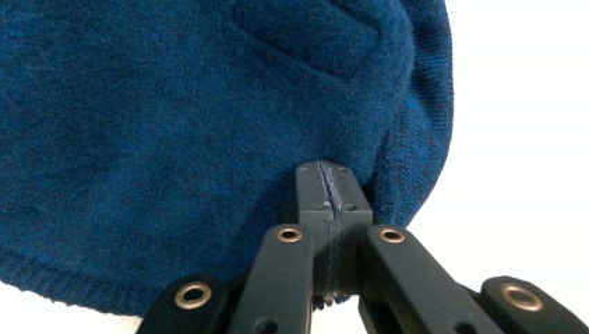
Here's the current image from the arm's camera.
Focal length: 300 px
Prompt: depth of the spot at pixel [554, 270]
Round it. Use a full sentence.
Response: The z-distance from the camera to the spot at pixel [554, 270] is 12cm.

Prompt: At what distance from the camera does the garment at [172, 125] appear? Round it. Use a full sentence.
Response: Along the camera's viewing axis, the garment at [172, 125] is 9cm out.

